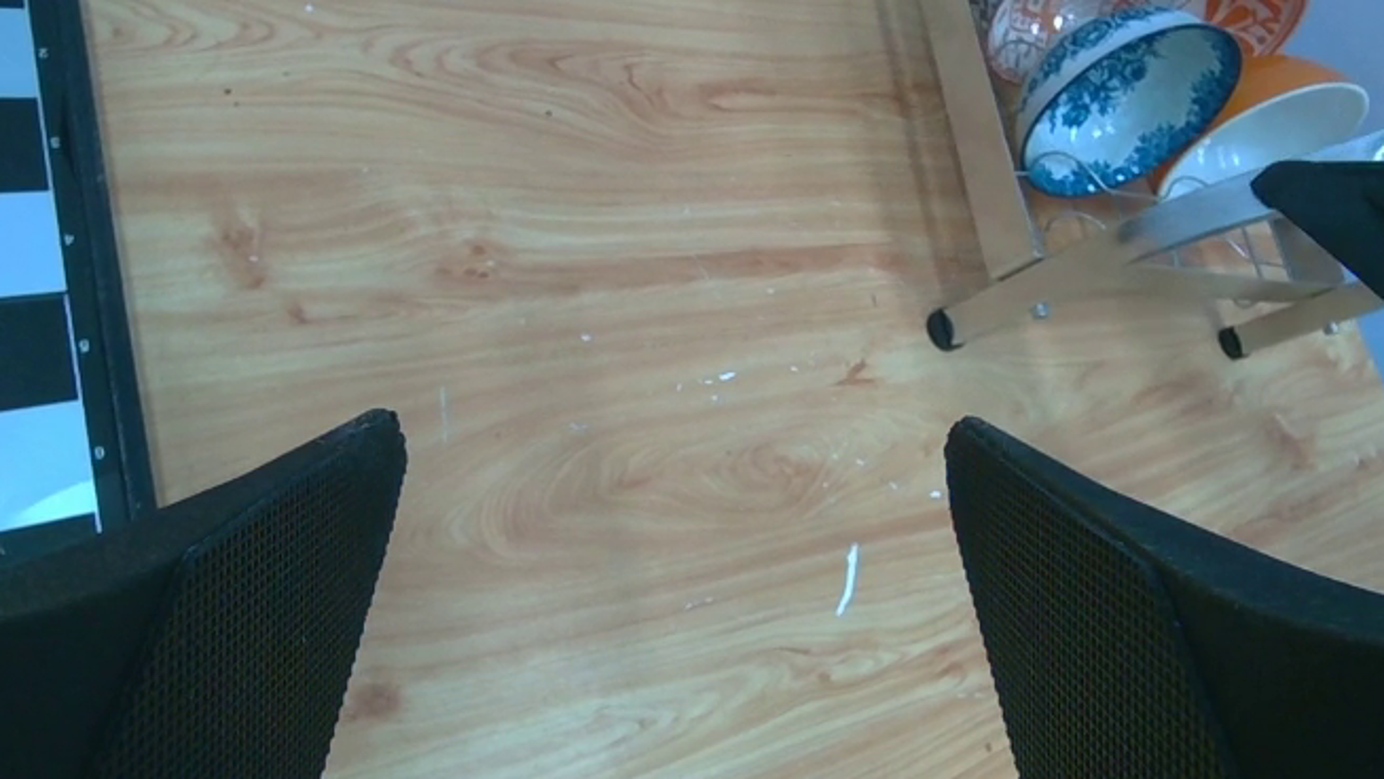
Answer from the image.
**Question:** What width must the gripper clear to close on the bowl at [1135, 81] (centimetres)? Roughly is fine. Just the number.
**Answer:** 12

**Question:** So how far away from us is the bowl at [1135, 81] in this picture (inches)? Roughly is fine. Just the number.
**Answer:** 20

